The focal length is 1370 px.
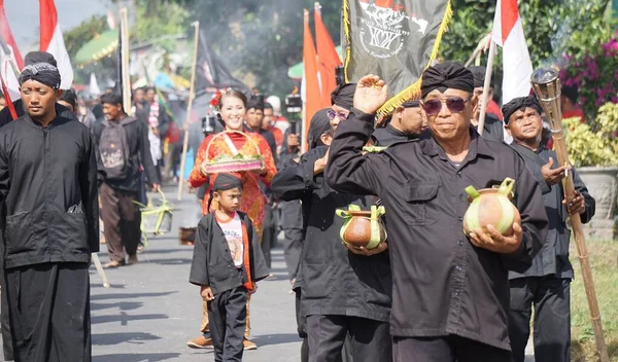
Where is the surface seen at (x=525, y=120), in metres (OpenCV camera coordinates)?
(1.27, -0.35, 8.04)

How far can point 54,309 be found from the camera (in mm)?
7887

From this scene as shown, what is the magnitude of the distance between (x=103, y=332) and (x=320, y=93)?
4.87m

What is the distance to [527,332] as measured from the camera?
309 inches

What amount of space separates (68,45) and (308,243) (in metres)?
61.6

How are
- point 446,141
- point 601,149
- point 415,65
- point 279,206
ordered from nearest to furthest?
point 446,141 → point 415,65 → point 601,149 → point 279,206

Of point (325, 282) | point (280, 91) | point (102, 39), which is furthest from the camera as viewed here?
point (102, 39)

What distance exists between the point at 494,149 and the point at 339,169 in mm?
660

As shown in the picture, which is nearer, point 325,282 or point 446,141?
point 446,141

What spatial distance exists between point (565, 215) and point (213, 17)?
3056 cm

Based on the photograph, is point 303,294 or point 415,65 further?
point 415,65

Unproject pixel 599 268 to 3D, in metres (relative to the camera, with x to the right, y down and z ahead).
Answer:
(2.79, 0.84, 13.12)

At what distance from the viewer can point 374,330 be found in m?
6.92

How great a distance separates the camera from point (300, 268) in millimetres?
7402

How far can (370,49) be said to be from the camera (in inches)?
346

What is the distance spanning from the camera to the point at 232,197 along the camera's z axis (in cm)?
971

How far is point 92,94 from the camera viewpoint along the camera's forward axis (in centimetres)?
3822

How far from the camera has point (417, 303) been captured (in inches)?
219

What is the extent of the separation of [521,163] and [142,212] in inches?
508

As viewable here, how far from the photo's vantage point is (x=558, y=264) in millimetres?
7945

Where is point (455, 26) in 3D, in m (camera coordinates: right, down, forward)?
(1.85, -1.95, 17.22)

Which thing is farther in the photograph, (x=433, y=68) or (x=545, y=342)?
(x=545, y=342)

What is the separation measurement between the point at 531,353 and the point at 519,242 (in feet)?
15.5
